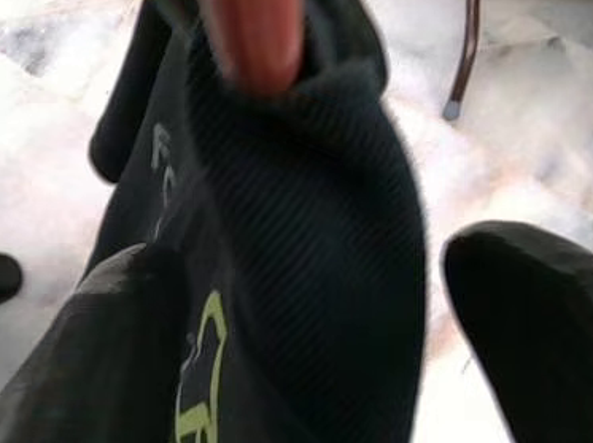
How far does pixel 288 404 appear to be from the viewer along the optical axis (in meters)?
0.080

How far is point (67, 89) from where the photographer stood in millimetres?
866

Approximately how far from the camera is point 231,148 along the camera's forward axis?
7.4cm

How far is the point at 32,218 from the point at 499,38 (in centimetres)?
81.8

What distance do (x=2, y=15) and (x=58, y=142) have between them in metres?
0.208

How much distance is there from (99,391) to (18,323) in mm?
748

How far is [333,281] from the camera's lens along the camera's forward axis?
0.079m

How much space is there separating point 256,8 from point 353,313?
0.038m

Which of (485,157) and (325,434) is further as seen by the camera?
(485,157)

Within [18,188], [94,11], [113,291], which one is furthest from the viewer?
[94,11]

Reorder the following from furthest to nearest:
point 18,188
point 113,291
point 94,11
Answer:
point 94,11, point 18,188, point 113,291

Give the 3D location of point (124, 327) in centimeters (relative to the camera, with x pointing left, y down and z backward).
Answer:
(1.9, 1.1, -6.7)

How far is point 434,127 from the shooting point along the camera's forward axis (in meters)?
1.025

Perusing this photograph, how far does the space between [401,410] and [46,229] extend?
0.775 m

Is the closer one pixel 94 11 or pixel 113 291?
pixel 113 291

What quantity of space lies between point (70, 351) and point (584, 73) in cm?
125.2

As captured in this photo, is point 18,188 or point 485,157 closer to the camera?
point 18,188

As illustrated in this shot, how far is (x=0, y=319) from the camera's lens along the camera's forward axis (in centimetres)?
72.4

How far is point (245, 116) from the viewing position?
0.073 m

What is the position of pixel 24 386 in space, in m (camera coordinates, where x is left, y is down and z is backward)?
(0.027, 0.016, -0.059)

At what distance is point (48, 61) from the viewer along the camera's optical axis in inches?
34.36

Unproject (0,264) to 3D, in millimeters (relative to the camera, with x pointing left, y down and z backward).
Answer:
(351, 51, -725)

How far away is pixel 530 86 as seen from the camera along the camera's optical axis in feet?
3.672
